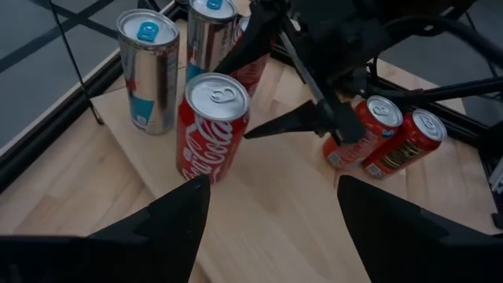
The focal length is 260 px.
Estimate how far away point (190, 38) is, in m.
0.29
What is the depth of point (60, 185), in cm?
29.7
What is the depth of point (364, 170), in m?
0.43
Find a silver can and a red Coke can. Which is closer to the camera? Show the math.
Silver can: pixel (149, 34), depth ~ 22.2 cm
Red Coke can: pixel (378, 112), depth ~ 34.1 cm
Compare the depths: 22.2 < 34.1
Closer: silver can
